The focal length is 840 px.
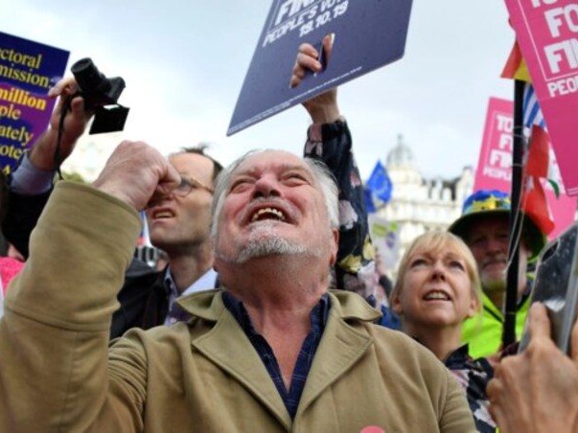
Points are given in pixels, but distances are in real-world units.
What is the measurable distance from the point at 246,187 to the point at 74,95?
0.62 m

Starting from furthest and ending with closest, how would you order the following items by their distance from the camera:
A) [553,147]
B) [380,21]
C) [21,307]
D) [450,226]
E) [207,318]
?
[450,226] → [553,147] → [380,21] → [207,318] → [21,307]

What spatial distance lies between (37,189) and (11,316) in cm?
193

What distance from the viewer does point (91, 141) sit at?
48638 millimetres

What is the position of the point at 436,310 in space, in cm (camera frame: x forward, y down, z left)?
(369, 41, -64)

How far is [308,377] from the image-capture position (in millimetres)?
2096

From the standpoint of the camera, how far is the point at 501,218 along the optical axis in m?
5.06

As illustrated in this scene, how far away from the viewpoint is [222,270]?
2.57 meters

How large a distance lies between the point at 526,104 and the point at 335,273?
75.1 inches

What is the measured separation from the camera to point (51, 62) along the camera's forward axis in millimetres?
4773

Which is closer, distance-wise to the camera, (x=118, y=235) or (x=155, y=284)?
(x=118, y=235)

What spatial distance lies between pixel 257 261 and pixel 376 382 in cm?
54

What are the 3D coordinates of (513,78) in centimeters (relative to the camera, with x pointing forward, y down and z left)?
(461, -75, -122)

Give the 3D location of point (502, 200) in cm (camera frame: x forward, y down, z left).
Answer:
(518, -10, -130)

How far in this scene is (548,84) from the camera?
3.67 metres

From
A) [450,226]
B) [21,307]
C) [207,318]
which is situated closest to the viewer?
[21,307]

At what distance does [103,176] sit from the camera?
6.36 ft

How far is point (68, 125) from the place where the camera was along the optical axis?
288 centimetres

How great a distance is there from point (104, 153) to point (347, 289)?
45046 millimetres

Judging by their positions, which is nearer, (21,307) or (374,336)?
(21,307)

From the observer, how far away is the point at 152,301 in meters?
3.63

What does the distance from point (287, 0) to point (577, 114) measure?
4.35 ft

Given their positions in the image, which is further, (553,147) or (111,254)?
(553,147)
